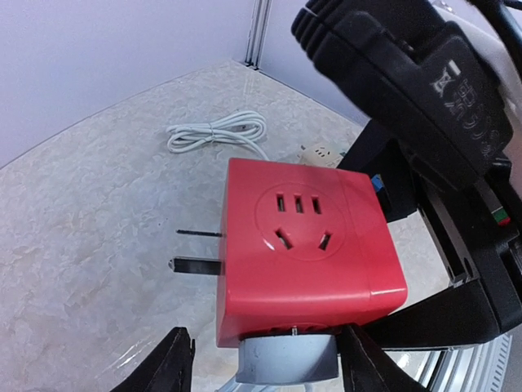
Aligning the TCP with the red cube adapter at (308, 256) requires a shift to the right.
Going by the hand-eye camera, the hand must shift toward the red cube adapter at (308, 256) up.
